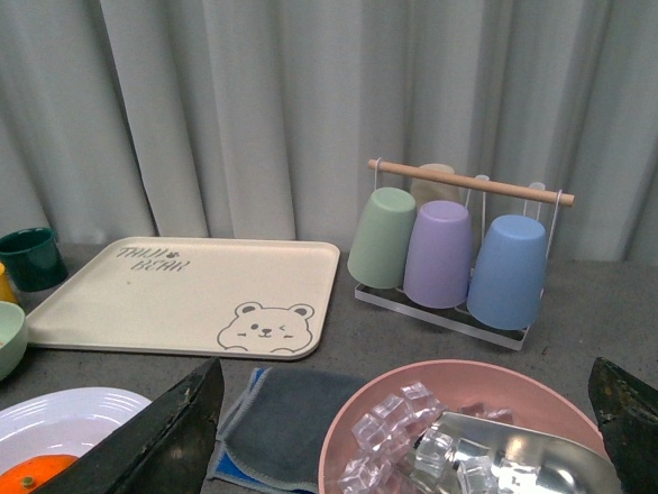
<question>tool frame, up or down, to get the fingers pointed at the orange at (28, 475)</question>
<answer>down</answer>
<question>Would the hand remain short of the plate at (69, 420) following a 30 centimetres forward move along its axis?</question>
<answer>No</answer>
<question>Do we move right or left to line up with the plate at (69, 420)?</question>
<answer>left</answer>
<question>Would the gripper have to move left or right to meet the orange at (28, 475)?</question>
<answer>left</answer>
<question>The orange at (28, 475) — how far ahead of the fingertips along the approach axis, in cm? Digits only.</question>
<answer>13.4</answer>
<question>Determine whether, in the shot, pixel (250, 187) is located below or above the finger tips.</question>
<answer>Above</answer>
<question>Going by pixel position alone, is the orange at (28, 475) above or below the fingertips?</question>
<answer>Below</answer>
